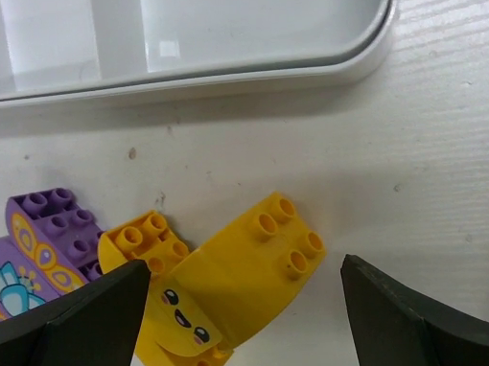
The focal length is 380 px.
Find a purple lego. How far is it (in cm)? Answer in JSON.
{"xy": [57, 233], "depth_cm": 18.0}
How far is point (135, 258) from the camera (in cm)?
15.6
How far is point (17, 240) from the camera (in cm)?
18.2
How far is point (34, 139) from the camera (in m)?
0.20
